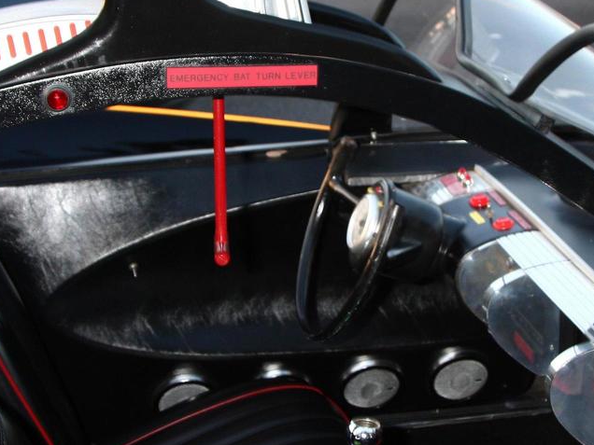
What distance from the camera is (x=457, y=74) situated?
2921mm

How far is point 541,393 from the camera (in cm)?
298

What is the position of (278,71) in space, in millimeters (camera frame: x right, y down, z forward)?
(-24, -200, 1794)

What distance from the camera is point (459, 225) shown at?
2.76 metres

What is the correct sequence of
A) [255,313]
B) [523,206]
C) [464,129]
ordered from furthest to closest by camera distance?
[255,313], [523,206], [464,129]

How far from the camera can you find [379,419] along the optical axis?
302cm

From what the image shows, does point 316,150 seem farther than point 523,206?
Yes

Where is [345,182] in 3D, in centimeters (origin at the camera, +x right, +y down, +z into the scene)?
(11, -9, 300)

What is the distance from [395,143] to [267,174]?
0.32 meters

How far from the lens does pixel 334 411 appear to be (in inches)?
109

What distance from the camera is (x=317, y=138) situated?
4201 millimetres

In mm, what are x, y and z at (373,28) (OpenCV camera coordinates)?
(125, -320, 2219)

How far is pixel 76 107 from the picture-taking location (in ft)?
5.87

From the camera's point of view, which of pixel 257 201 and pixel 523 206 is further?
pixel 257 201

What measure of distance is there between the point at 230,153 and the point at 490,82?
0.74m

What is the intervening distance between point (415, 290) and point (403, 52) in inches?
50.0

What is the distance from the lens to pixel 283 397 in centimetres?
274

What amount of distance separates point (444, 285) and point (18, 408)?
46.4 inches

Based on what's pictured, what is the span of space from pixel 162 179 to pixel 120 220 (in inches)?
5.4

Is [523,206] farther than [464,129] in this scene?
Yes

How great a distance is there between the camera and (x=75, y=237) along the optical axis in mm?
3129

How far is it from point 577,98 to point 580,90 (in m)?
0.02

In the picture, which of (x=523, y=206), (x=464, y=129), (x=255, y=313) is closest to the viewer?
(x=464, y=129)
